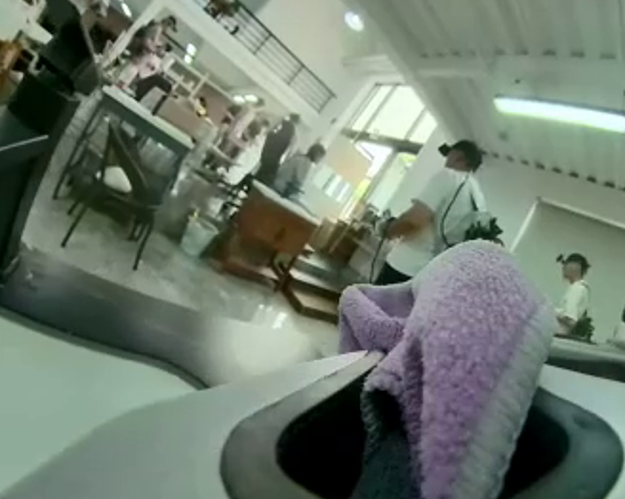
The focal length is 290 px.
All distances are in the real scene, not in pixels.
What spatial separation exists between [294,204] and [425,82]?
80.36 inches

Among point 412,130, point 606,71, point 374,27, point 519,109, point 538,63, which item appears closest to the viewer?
point 606,71

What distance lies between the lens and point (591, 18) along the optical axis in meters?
0.90

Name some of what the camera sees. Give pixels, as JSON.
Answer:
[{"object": "purple terry cloth", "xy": [456, 368]}]

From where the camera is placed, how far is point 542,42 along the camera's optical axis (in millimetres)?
1372

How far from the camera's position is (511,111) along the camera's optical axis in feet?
6.31

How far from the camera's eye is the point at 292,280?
280.3cm

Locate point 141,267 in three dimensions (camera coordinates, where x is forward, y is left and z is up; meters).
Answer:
(1.815, 1.063, -0.129)

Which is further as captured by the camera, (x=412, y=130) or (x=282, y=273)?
(x=412, y=130)

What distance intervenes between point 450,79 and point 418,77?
1.298 ft

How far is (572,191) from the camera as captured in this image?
2.58m

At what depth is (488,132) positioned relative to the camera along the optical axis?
3101 millimetres

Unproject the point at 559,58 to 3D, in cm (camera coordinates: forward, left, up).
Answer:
(134.2, -177.4, 145.6)

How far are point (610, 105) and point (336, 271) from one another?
350.2 cm

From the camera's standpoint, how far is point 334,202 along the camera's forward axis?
186.22 inches

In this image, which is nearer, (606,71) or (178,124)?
(606,71)

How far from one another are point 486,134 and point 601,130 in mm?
1657

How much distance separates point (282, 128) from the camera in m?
2.76
